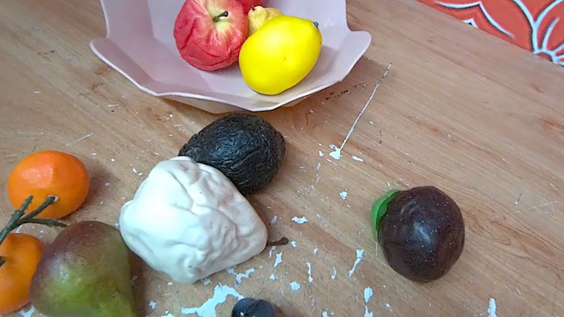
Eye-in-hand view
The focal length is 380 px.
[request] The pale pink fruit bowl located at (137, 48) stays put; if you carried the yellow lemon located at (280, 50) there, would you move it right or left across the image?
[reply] left
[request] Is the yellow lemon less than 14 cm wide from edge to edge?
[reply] yes
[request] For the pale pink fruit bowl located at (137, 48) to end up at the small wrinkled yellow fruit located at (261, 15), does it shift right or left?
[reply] right
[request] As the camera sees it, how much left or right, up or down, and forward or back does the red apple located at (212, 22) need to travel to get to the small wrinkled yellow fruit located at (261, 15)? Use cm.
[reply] right 4.0 cm, up 1.5 cm, forward 3.1 cm
